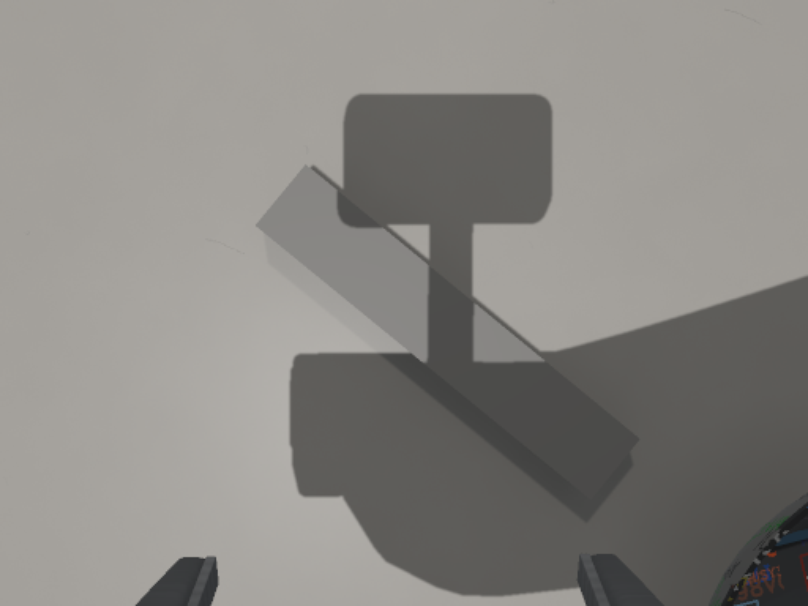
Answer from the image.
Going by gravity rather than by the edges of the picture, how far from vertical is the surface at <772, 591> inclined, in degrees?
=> about 90 degrees
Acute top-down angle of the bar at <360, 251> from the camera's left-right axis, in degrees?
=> about 39 degrees
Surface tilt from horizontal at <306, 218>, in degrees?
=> about 0 degrees
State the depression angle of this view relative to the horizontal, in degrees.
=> about 89 degrees
